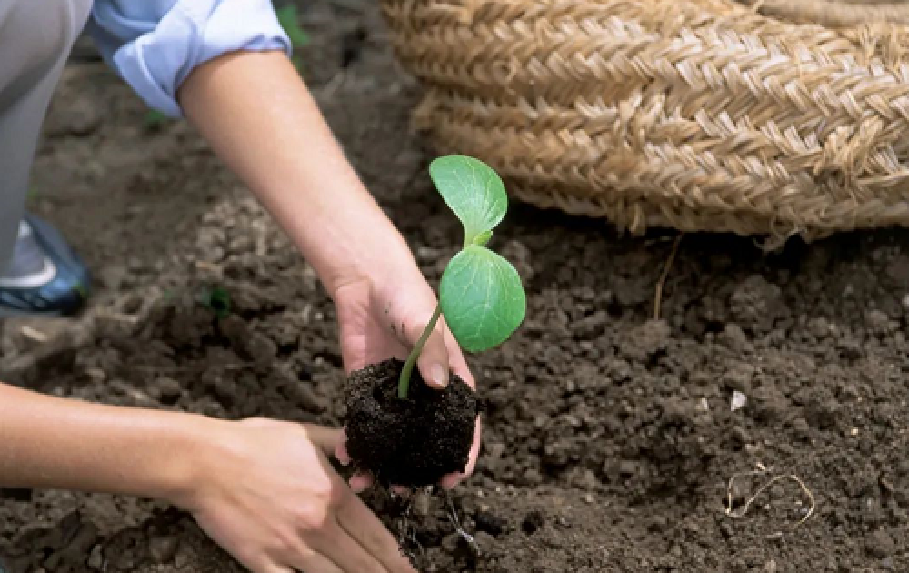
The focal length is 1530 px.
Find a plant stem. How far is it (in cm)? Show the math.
Pixel: (417, 355)
Endpoints: (399, 397), (439, 304)
Span in the image = sqrt((439 - 399)^2 + (397 - 304)^2) = 101 px
Physical span: about 4.9 cm
Distance from the camera = focal length * physical span / span in the image = 1530 * 4.9 / 101 = 74.2 cm
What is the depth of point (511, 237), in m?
0.988
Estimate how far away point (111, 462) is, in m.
0.780
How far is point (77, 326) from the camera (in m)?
1.013
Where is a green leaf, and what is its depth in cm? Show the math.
Pixel: (482, 299)
Endpoints: (475, 246), (488, 348)
Span in the image = sqrt((488 - 475)^2 + (348 - 246)^2) = 103 px
Physical span: about 4.4 cm
Distance from the camera = focal length * physical span / span in the image = 1530 * 4.4 / 103 = 65.4 cm
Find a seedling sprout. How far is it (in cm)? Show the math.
Pixel: (475, 266)
Endpoints: (469, 351), (475, 159)
Span in the image = sqrt((475 - 469)^2 + (351 - 159)^2) = 192 px
Physical span: about 8.4 cm
Distance from the camera = focal length * physical span / span in the image = 1530 * 8.4 / 192 = 66.9 cm
